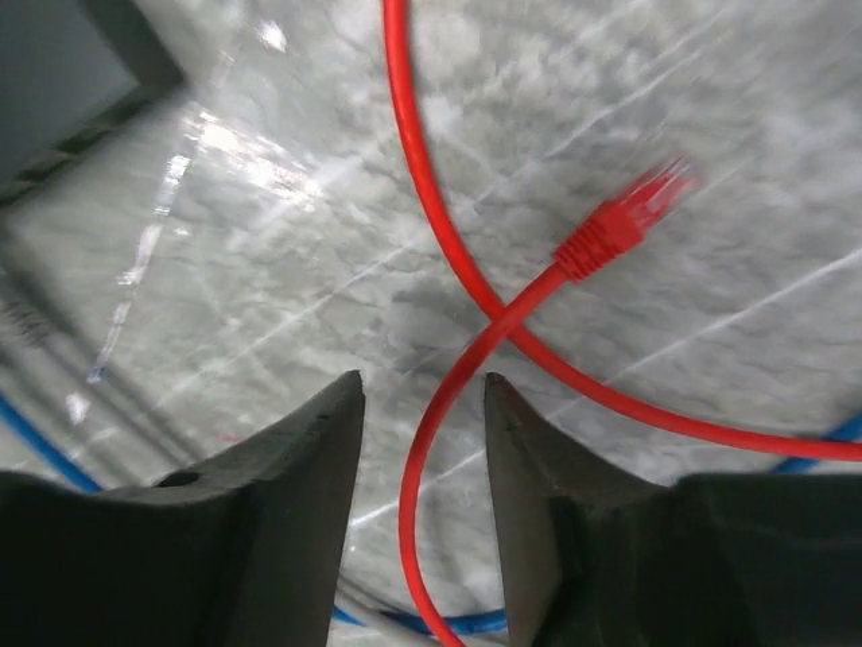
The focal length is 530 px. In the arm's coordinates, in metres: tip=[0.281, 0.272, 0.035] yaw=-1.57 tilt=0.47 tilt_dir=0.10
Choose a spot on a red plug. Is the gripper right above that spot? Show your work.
Red plug: pixel (614, 228)
Going straight down, the gripper lands at: (428, 348)
Offset right in the picture ≈ 0.051 m
Offset up in the picture ≈ 0.043 m
Picture right, in the arm's axes = (cos(yaw), sin(yaw)) = (cos(-1.57), sin(-1.57)) = (0.001, -1.000)
Picture up, in the arm's axes = (-sin(yaw), cos(yaw)) = (1.000, 0.001)
Move = offset right × picture right + offset up × picture up = 0.051 × (0.001, -1.000) + 0.043 × (1.000, 0.001) = (0.043, -0.051) m
New position = tip + move = (0.281, 0.272) + (0.043, -0.051) = (0.324, 0.221) m
Length of the move = √(0.043² + (-0.051)²) = 0.067 m
Lined up (within 0.02 m)? 0.067 ≥ 0.02, so no
